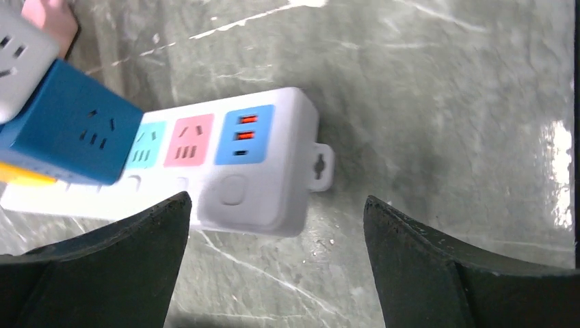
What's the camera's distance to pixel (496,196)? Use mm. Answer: about 145 millimeters
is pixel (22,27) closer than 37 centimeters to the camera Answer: yes
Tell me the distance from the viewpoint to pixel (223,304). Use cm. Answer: about 23.7 centimeters
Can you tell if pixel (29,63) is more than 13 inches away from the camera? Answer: no
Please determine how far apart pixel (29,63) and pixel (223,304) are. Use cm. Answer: about 20.4 centimeters
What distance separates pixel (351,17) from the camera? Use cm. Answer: about 16.7 centimeters
